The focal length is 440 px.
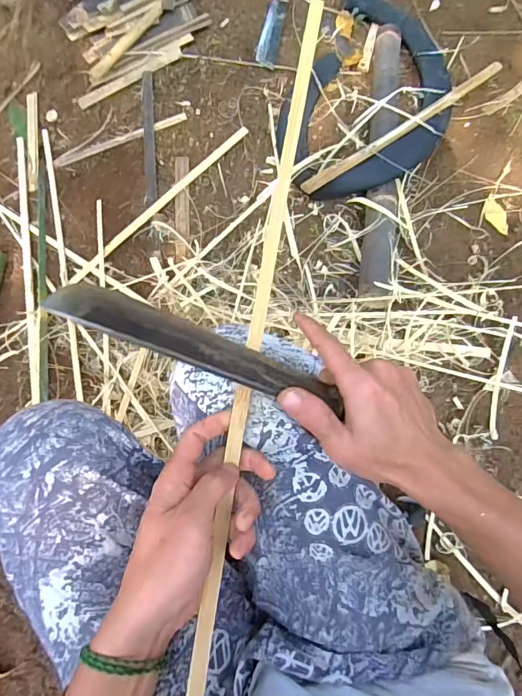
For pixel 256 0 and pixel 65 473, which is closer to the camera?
pixel 65 473

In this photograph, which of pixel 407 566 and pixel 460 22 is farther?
pixel 460 22

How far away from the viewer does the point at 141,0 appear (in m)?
0.994

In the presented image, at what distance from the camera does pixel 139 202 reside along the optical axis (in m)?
0.930

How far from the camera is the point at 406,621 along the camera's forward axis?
0.389 metres

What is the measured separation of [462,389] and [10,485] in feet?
2.394

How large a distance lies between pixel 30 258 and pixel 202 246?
348mm

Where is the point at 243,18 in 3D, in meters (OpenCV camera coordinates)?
(-0.042, -0.806, 1.084)

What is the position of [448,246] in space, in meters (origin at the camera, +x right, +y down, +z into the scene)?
(0.386, -0.210, 0.912)

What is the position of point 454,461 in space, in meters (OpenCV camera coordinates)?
(0.143, 0.084, 0.327)

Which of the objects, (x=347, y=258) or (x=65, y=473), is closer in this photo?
(x=65, y=473)

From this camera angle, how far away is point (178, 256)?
35.37 inches

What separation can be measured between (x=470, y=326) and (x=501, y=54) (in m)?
0.770

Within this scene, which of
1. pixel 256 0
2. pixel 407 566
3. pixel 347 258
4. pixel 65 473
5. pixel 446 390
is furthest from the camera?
pixel 256 0

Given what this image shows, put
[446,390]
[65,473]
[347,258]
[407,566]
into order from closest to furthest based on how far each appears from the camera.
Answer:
[65,473] → [407,566] → [446,390] → [347,258]

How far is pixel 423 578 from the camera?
1.354 feet

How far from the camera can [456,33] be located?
114.2 cm

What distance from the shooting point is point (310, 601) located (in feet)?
1.311

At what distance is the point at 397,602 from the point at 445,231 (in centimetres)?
75.3

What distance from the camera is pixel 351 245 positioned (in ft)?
2.968

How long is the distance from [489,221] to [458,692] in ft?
2.781

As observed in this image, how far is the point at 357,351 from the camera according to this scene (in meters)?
0.809

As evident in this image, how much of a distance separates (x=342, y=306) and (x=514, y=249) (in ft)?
1.257
